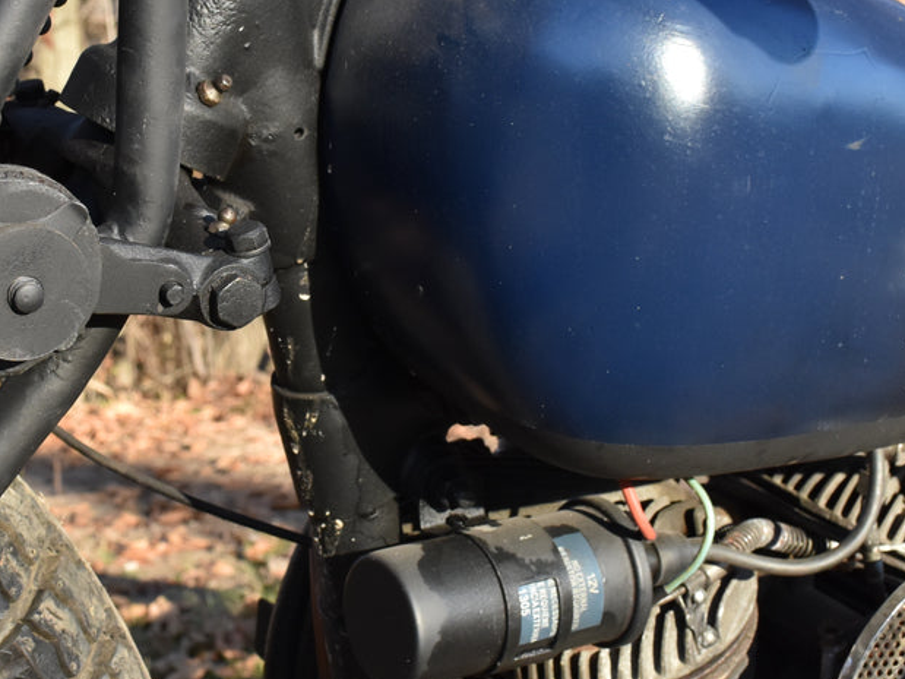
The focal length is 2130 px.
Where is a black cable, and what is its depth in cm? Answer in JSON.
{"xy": [173, 489], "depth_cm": 137.9}
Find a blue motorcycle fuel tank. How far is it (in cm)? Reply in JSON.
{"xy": [699, 190], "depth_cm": 103.7}
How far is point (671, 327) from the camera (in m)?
1.05
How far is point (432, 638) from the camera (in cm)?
108.2
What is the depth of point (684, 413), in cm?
107.4
